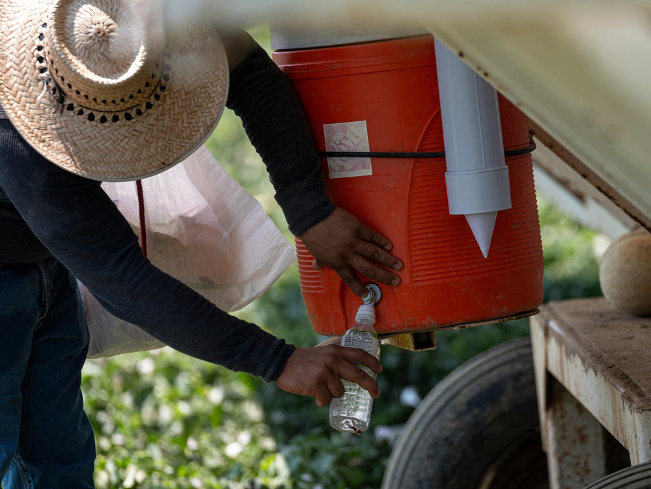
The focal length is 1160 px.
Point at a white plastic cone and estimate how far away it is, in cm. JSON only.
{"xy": [482, 229], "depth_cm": 175.0}
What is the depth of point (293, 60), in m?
1.841
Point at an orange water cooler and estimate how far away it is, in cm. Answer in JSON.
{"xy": [411, 190], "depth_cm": 179.6}
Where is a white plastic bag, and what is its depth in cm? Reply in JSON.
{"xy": [194, 244], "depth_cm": 208.5}
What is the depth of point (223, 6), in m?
1.050
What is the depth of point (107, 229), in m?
1.672
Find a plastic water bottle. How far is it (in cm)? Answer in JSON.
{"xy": [353, 394], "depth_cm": 182.3}
